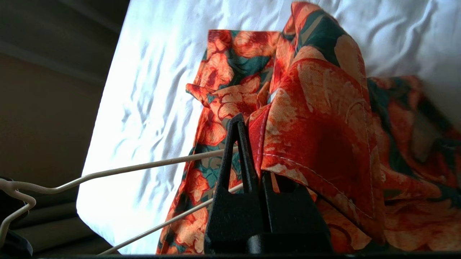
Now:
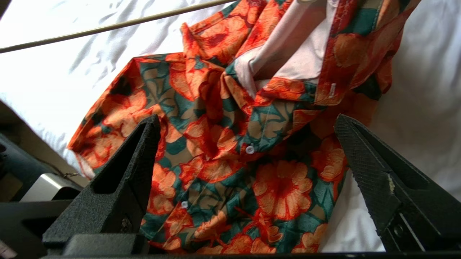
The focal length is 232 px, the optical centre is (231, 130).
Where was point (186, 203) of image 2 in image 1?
out of view
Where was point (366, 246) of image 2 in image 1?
out of view
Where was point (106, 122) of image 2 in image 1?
[179, 241]
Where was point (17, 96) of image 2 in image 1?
[105, 228]
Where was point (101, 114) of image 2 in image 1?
[172, 234]
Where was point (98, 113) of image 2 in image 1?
[170, 234]
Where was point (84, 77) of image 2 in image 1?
[151, 201]
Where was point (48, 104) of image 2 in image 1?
[129, 232]
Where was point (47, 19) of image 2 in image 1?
[113, 159]
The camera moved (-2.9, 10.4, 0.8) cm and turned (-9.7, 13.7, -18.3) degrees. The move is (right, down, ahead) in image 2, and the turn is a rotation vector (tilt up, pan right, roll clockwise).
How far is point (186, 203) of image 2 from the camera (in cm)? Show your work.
Same point in image 1: out of view, so can't triangulate
Depth: about 40.3 cm
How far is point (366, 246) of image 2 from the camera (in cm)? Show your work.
Same point in image 1: out of view, so can't triangulate
Depth: about 35.3 cm
